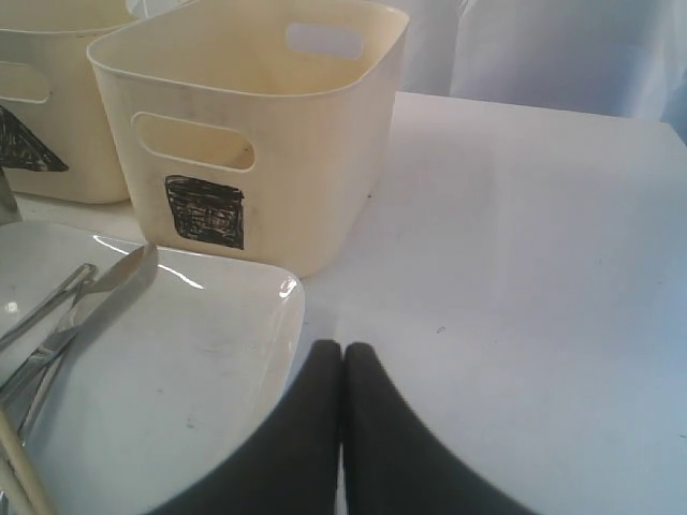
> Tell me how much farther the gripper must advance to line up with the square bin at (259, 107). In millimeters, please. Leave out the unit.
194
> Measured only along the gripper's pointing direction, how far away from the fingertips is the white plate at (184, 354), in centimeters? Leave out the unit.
17.8
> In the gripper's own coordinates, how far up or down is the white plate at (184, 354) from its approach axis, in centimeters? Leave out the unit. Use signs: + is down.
11.0
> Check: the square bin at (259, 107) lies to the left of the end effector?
Yes
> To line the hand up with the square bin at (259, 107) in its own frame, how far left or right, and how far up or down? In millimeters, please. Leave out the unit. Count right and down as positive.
-43, -35
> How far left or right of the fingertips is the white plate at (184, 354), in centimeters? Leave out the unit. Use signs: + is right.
-9.4
